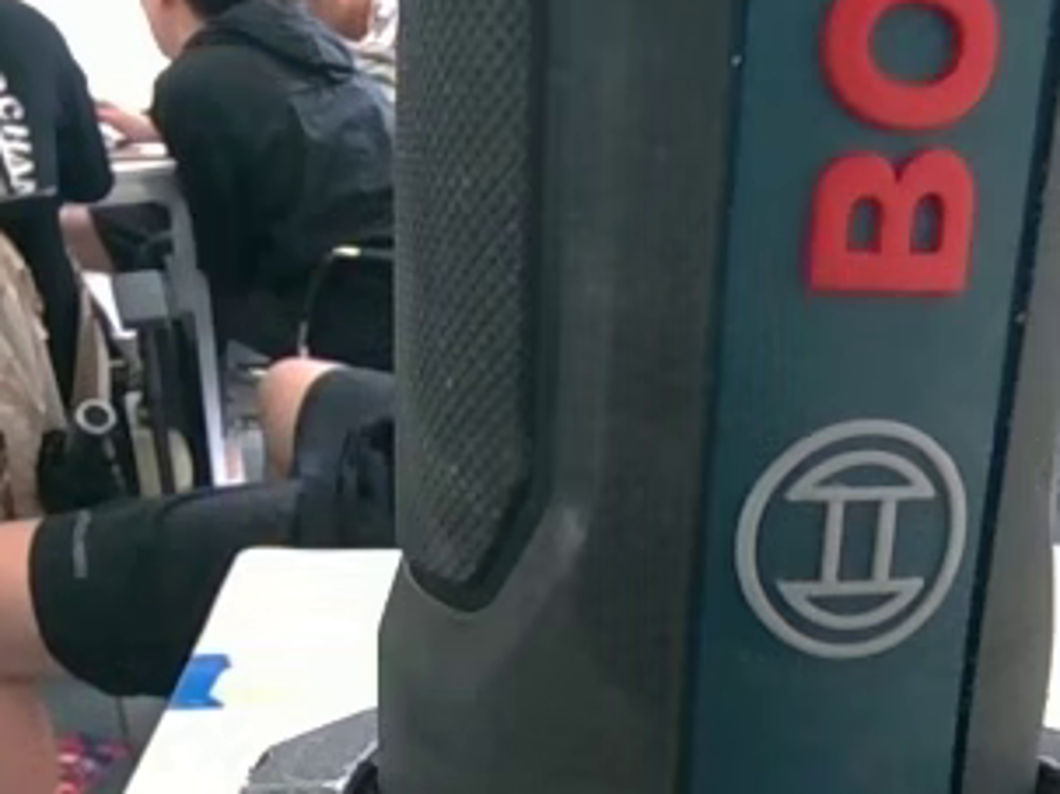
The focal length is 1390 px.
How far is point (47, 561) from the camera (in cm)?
118.0
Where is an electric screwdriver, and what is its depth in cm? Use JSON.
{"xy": [764, 61], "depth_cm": 5.8}
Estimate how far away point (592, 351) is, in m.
0.061
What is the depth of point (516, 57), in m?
0.060
